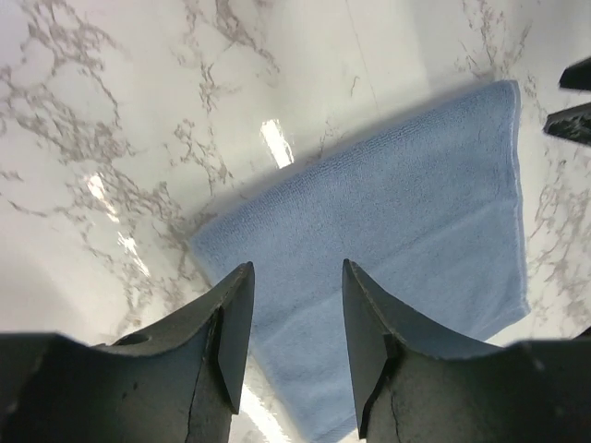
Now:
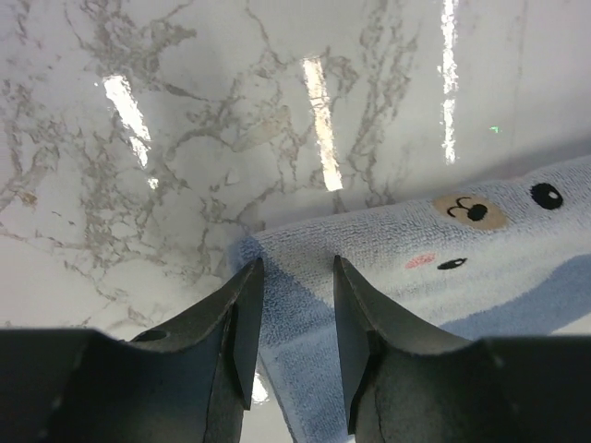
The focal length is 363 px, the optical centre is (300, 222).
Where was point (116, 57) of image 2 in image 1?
[178, 237]
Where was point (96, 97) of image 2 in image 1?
[169, 259]
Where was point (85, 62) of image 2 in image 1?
[162, 243]
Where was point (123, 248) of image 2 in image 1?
hidden
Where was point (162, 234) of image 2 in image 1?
hidden
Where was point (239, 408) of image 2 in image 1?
on the gripper
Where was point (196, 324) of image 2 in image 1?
on the gripper
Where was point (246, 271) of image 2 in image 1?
on the gripper
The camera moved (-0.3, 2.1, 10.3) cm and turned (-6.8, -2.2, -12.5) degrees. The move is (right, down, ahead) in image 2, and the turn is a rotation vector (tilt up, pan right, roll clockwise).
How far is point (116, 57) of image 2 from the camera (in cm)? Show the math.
Same point in image 1: (178, 237)
Lens distortion: small
With the camera's turn undone = (178, 237) rotated by (6.8, 2.2, 12.5) degrees = (197, 169)
Parallax in y = 169 - 57 = 112 px
Pixels from centre = 169 - 222 = -53 px
Depth = (focal length × move down - pixels from centre × move ahead) / parallax = (363 × 2.1 - (-53) × 10.3) / 112 = (762.3 - (-545.9)) / 112 = 1308.2 / 112 = 11.7 cm
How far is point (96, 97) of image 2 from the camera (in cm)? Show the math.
Same point in image 1: (169, 259)
Lens distortion: small
With the camera's turn undone = (169, 259) rotated by (6.8, 2.2, 12.5) degrees = (184, 189)
Parallax in y = 189 - 97 = 92 px
Pixels from centre = 189 - 222 = -33 px
Depth = (focal length × move down - pixels from centre × move ahead) / parallax = (363 × 2.1 - (-33) × 10.3) / 92 = (762.3 - (-339.9)) / 92 = 1102.2 / 92 = 12.0 cm
